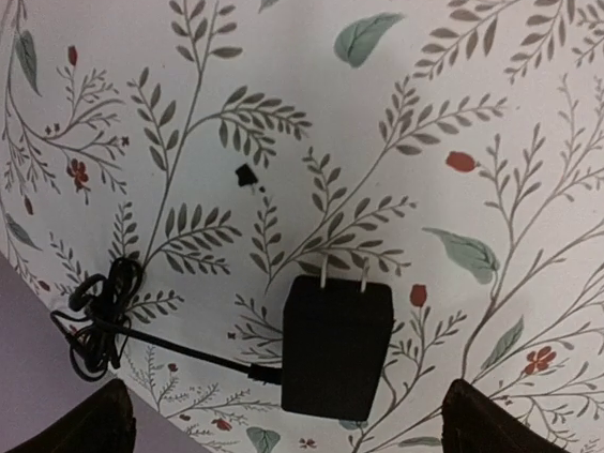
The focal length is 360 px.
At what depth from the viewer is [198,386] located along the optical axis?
0.571 ft

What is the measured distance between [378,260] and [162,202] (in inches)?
3.29

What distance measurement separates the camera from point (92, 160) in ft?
0.44

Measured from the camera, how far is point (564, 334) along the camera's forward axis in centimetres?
12.1

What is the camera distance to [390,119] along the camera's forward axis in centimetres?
10.6

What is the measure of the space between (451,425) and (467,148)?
83 mm

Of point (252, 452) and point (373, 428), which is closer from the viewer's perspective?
point (373, 428)

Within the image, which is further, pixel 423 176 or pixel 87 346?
pixel 87 346

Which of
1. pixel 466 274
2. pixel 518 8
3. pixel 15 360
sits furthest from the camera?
pixel 15 360

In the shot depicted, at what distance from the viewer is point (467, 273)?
0.12 meters

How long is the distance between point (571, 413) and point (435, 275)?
124 mm

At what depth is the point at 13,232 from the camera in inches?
6.47

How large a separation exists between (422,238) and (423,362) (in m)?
0.06

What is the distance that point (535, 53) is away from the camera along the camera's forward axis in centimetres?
8.7

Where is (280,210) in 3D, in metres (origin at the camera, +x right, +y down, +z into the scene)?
(-0.008, -0.006, 0.125)

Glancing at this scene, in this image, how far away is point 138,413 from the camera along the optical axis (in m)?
0.21

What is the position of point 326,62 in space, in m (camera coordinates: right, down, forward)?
(0.008, -0.049, 0.103)

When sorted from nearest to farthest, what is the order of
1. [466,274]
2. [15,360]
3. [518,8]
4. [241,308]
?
[518,8]
[466,274]
[241,308]
[15,360]

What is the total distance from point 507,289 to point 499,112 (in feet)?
0.21

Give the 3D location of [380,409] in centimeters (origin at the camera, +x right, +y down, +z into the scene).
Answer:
(3.8, 8.6, 15.5)

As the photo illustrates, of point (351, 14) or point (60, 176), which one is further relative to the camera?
point (60, 176)

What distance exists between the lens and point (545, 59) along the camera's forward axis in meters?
0.09

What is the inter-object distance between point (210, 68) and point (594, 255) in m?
0.15
